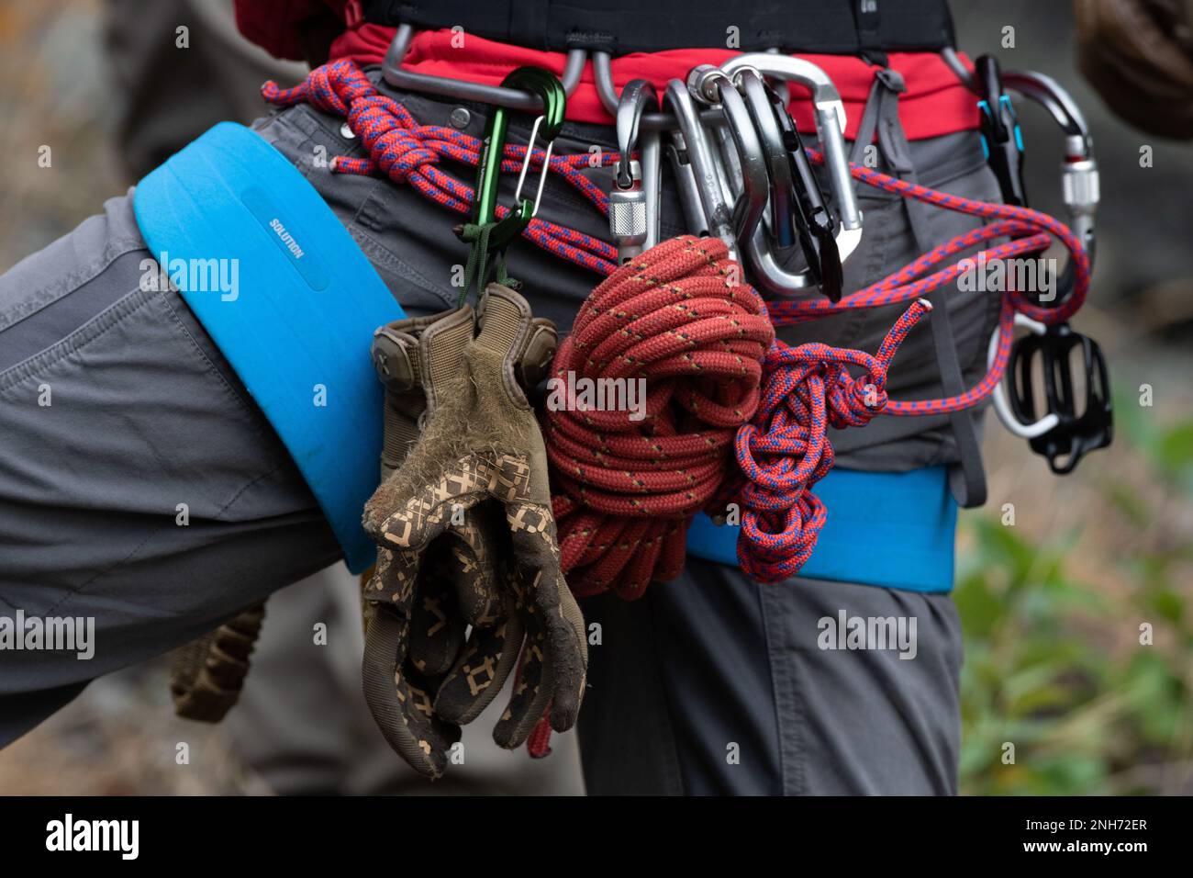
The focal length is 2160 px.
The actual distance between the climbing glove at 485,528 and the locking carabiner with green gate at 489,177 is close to 16.7 cm.
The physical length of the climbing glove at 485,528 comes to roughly 22.6 cm.
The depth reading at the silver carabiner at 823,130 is 104.6 cm.
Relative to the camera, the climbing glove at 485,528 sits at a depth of 99.8 cm.
